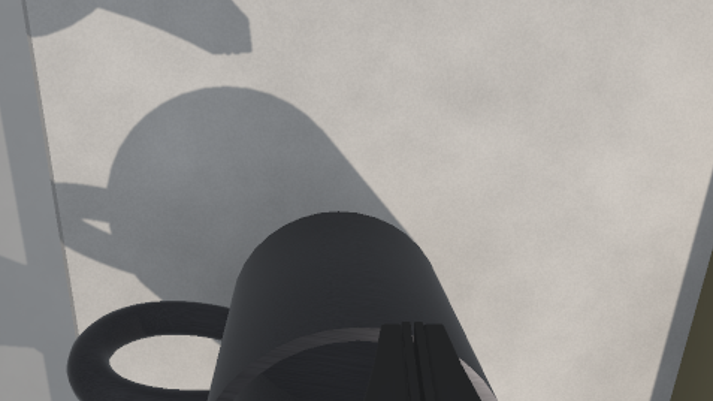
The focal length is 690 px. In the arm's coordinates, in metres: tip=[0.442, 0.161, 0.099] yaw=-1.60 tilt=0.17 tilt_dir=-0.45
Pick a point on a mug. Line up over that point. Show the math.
Mug: pixel (298, 397)
Where the gripper would land: (365, 195)
Error right in the image ≈ -0.024 m
Error up in the image ≈ -0.069 m
Image right, in the arm's axes = (cos(yaw), sin(yaw)) = (cos(-1.60), sin(-1.60)) = (-0.029, -1.000)
Image up, in the arm's axes = (-sin(yaw), cos(yaw)) = (1.000, -0.029)
Move = error right * image right + error up * image up = -0.024 * (-0.029, -1.000) + (-0.069) * (1.000, -0.029) = (-0.068, 0.026) m
Target = tip + move = (0.442, 0.161) + (-0.068, 0.026) = (0.374, 0.187) m
Distance to move = sqrt((-0.068)^2 + 0.026^2) = 0.073 m
Lined up before the move (within 0.02 m)? 0.073 >= 0.02, so no
